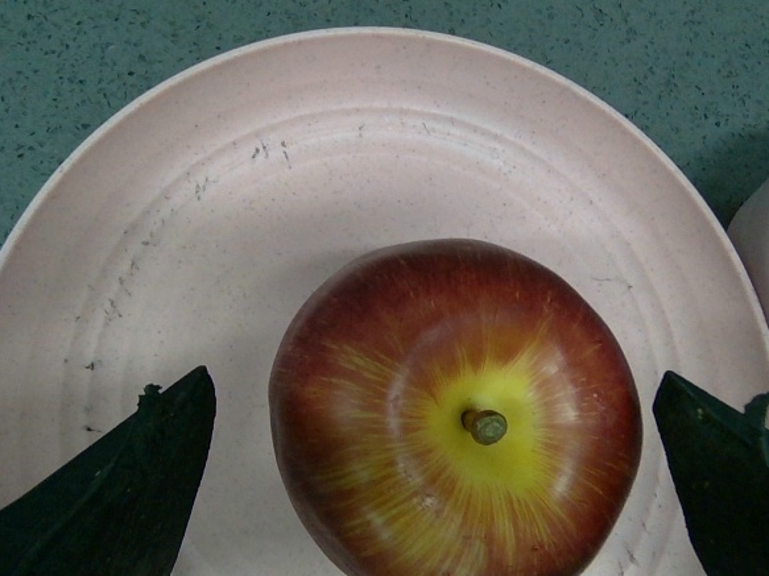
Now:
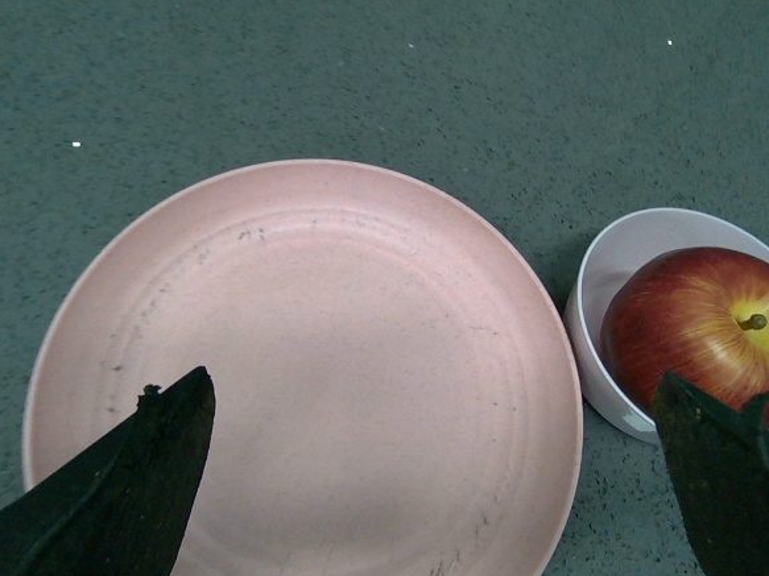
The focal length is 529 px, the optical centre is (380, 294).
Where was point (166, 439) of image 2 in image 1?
on the gripper
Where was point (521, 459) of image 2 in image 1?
hidden
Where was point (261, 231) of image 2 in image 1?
[284, 145]
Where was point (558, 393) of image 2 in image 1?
[737, 380]
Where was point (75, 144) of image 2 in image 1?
out of view
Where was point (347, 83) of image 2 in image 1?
out of view
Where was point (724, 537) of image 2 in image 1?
on the gripper
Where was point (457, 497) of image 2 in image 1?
hidden
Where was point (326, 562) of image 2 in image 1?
out of view
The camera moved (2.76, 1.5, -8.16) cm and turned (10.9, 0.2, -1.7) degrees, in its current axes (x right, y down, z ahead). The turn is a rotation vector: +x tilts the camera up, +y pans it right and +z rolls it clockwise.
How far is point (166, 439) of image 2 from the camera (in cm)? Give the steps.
In image 1: it moves with the camera, so can't triangulate
Estimated depth ≈ 8.1 cm
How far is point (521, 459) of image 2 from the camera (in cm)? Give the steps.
In image 1: hidden, so can't triangulate
Estimated depth ≈ 22.9 cm
